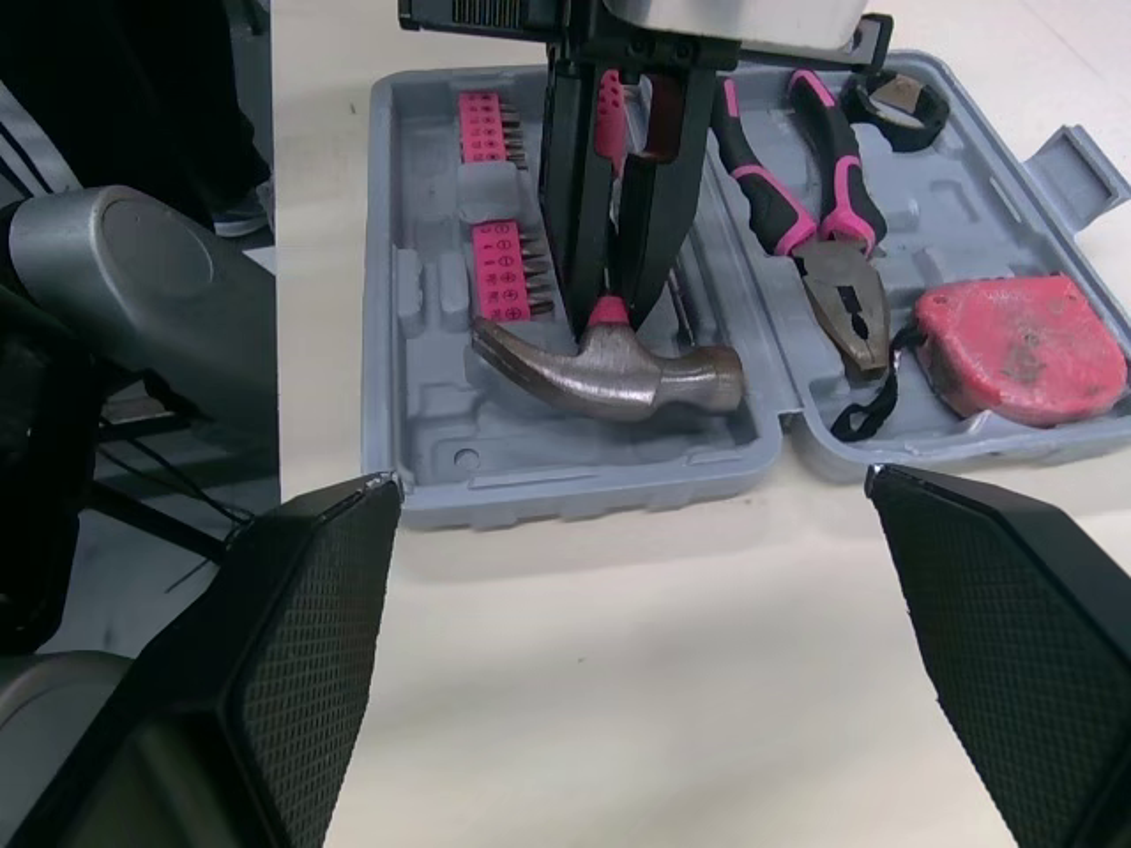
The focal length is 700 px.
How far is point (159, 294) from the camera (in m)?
0.333
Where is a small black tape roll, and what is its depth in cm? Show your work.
Position in the image: (902, 92)
Endpoints: (853, 78), (937, 134)
Apparent size = √((937 - 853)² + (134 - 78)²) = 101 px
True size ≈ 4.3 cm
Distance = focal length × true size / apparent size = 700 × 4.3 / 101 = 29.8 cm
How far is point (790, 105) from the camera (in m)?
0.300
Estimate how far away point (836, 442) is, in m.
0.201
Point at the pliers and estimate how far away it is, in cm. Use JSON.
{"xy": [831, 251], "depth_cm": 24.6}
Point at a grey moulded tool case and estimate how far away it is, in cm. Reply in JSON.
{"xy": [481, 454], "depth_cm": 20.4}
